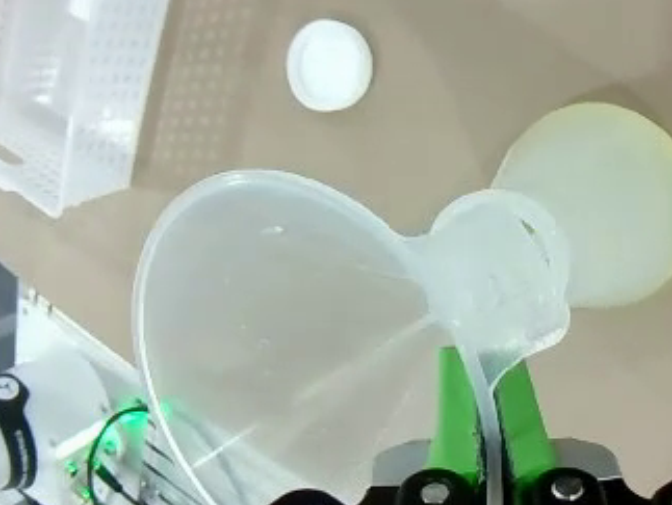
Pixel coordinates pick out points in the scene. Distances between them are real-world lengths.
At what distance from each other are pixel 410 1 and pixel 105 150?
0.790ft

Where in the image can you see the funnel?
[300, 323]

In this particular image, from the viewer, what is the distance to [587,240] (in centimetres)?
37.0

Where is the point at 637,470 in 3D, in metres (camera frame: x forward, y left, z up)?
(0.387, -0.165, -0.125)

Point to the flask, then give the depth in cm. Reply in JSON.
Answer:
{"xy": [600, 206], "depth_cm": 36.4}

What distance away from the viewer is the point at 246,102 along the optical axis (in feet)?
1.578

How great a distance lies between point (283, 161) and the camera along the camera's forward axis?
1.555 ft

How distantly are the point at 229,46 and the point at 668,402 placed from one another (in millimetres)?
347

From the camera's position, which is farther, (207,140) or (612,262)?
(207,140)

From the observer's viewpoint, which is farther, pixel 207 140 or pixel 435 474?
pixel 207 140

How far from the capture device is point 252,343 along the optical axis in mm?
189

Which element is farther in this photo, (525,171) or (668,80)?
(525,171)

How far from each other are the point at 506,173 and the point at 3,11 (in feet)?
1.504

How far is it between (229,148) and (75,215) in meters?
0.178

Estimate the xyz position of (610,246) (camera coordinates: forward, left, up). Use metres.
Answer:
(0.365, -0.139, 0.002)

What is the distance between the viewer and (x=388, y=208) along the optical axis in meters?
0.440

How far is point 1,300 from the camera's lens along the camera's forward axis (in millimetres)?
2194

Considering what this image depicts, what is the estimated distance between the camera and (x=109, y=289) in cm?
58.6

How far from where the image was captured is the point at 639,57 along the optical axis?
1.143 ft
